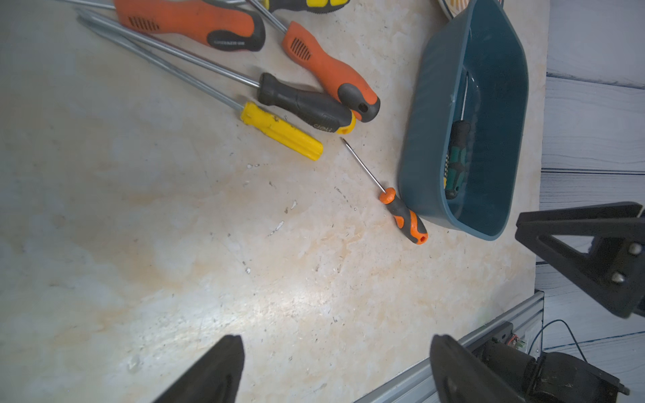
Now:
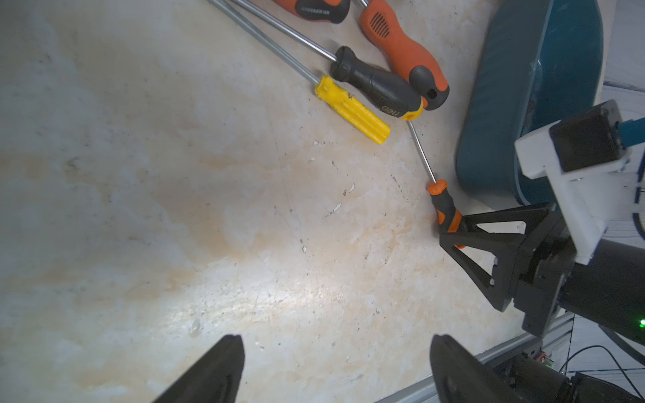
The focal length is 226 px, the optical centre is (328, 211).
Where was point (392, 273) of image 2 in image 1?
[347, 281]
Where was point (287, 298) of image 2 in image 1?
[234, 320]
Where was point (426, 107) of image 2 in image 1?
[361, 119]
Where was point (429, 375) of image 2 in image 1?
[398, 374]
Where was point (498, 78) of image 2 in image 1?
[430, 84]
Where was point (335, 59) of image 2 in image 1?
[257, 86]
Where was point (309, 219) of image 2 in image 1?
[251, 240]
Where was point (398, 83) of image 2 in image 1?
[325, 102]
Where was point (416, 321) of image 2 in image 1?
[377, 324]
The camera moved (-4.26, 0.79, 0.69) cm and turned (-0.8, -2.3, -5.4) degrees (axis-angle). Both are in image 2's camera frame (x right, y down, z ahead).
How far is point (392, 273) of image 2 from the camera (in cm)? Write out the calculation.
In image 1: (347, 281)
Lens distortion: small
With the camera's turn undone = (347, 281) rotated by (0.8, 2.3, 5.4) degrees = (350, 280)
Parallax in x = 350 - 392 = -42 px
Pixels from centre = 350 - 328 = 22 px
Depth = (focal length * move right - pixels from centre * move ahead) / parallax = (226 * (-4.26) - 22 * 0.69) / (-42) = (-962.76 - 15.18) / (-42) = -977.94 / (-42) = 23.3 cm
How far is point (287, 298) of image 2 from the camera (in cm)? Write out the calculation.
In image 1: (234, 320)
Lens distortion: small, but non-square pixels can throw off triangulation
Depth by eye ~ 17.7 cm
